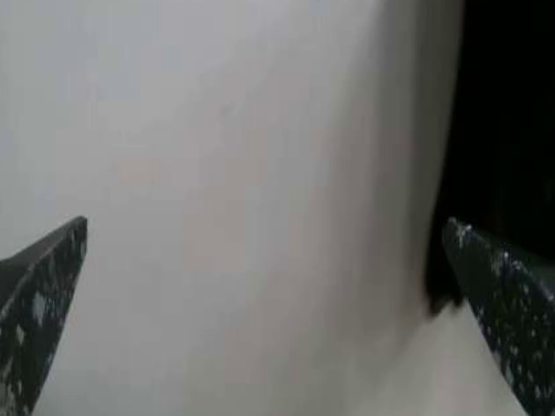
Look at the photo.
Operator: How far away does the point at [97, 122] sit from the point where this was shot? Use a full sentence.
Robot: The depth of the point at [97, 122] is 435 mm.
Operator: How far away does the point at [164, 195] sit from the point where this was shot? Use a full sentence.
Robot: The depth of the point at [164, 195] is 444 mm.
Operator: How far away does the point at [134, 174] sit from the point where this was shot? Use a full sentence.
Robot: The depth of the point at [134, 174] is 442 mm.
